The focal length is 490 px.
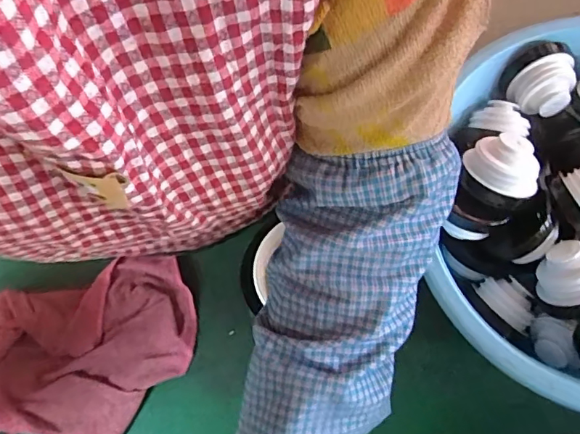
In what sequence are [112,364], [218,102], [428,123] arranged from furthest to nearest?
[112,364] → [428,123] → [218,102]

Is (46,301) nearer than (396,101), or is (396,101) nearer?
(396,101)

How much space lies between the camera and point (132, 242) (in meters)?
0.36

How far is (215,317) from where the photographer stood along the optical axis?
564mm

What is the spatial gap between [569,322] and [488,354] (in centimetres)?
9.8

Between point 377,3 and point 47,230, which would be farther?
point 47,230

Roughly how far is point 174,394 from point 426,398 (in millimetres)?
280

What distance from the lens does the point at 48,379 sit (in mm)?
561

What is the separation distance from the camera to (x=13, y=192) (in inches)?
10.28

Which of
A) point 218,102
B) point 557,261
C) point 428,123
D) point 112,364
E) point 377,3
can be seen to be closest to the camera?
point 377,3

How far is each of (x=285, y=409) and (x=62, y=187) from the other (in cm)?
18.4

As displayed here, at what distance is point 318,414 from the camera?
31.4 cm

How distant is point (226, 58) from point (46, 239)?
0.16m

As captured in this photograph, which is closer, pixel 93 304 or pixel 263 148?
pixel 263 148

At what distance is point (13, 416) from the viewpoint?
0.54m

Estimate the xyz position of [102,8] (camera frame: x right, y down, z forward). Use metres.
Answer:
(-0.068, -0.077, 0.193)

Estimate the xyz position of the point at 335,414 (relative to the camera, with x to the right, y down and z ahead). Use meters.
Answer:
(0.031, 0.131, 0.320)

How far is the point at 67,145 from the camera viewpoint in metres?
0.20

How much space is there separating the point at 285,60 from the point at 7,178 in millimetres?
144

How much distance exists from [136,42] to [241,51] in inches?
1.65

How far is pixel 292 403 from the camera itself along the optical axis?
31.1 centimetres

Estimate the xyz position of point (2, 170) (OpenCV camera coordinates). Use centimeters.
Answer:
(-13.2, -2.2, 25.0)

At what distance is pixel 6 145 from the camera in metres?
0.24
